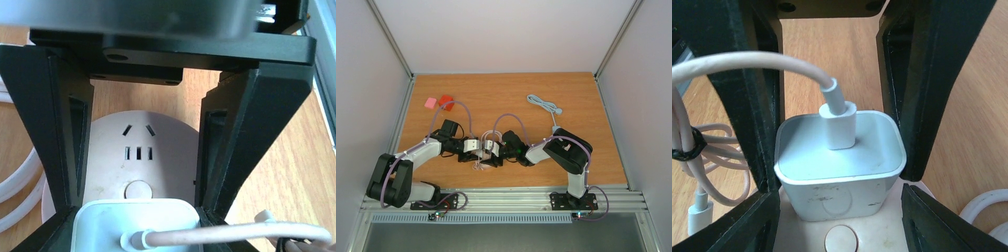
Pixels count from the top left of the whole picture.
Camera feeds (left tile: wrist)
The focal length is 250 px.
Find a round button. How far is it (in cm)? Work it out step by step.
Position in the image: (138, 190)
Endpoints: (124, 189), (151, 189)
Size in pixels = 151 − 124 = 27 px
Physical size ≈ 1.4 cm
Depth = focal length × physical size / size in pixels = 250 × 1.4 / 27 = 13.0 cm
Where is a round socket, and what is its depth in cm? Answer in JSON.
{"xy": [138, 140], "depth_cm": 14.2}
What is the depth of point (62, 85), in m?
0.091
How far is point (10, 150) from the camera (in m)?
0.170
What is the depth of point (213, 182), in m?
0.102
